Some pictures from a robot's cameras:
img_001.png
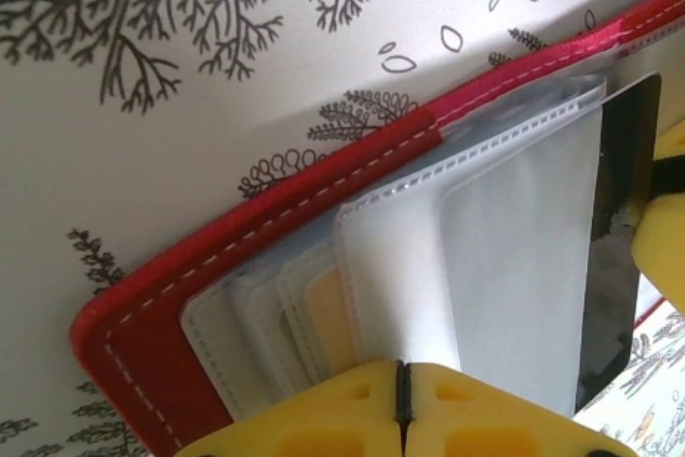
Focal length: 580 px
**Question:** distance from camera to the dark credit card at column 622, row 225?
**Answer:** 12.0 centimeters

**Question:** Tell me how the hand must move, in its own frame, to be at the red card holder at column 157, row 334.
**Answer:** 3.2 centimeters to the left, 2.1 centimeters up, 1.1 centimeters back

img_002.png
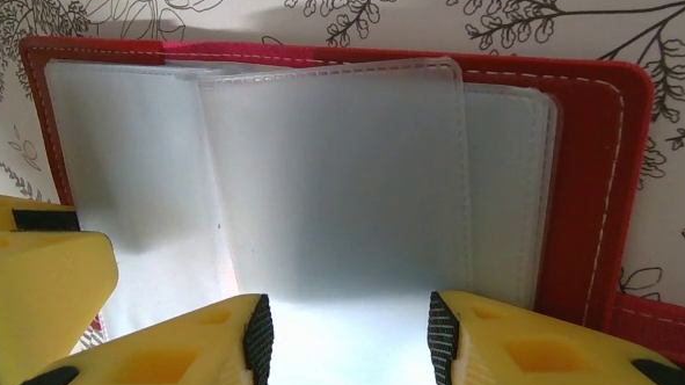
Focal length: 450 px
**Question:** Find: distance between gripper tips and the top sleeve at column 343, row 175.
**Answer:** 2.9 centimeters

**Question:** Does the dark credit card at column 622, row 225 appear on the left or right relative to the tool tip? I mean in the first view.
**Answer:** right

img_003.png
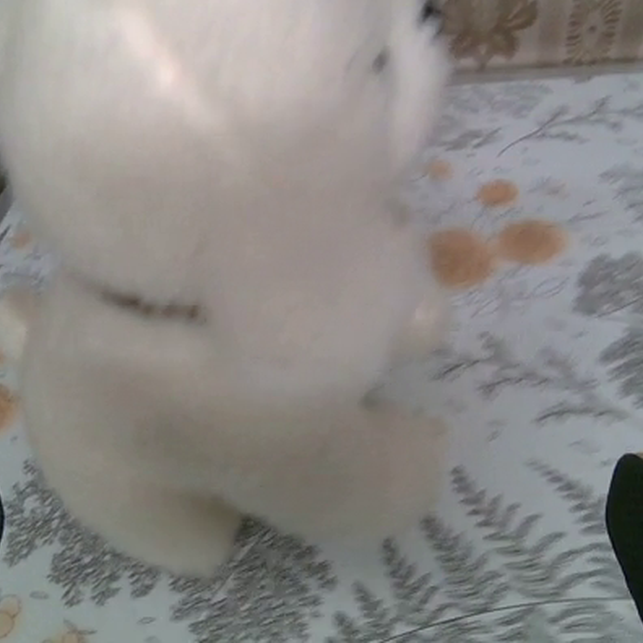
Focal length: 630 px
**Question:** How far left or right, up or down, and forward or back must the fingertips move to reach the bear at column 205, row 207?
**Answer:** 1.9 centimeters to the left, 2.6 centimeters up, 4.7 centimeters forward

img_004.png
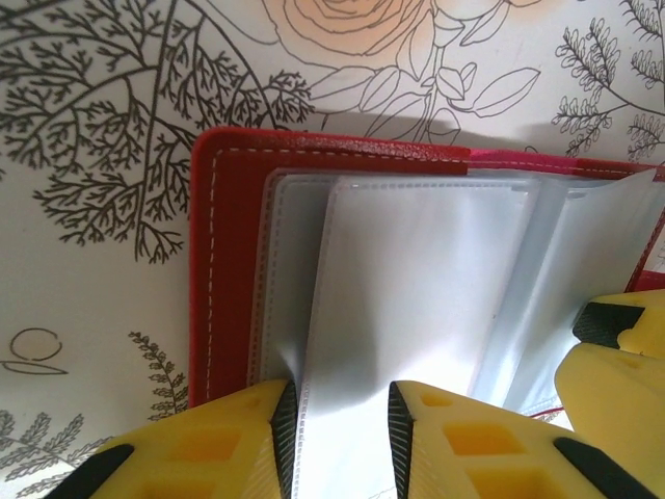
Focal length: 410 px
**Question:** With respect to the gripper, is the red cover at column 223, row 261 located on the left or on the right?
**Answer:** left

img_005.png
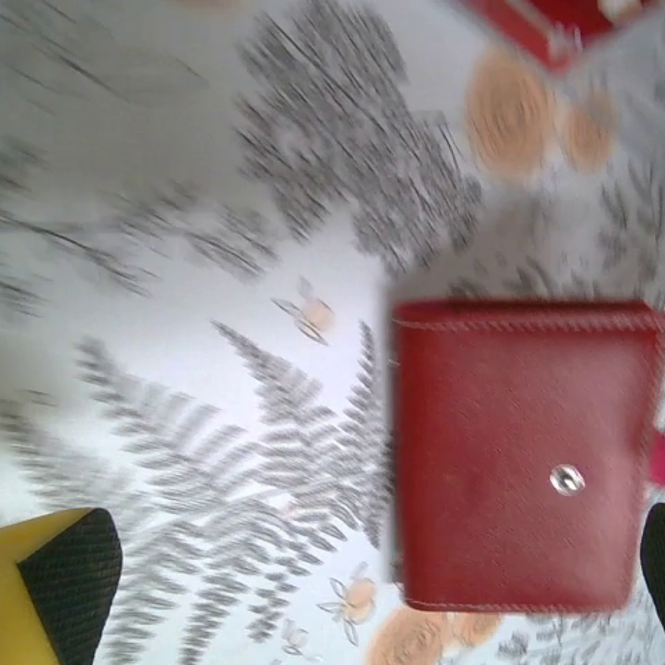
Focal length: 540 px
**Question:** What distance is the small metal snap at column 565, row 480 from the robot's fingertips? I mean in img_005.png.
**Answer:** 9.0 centimeters

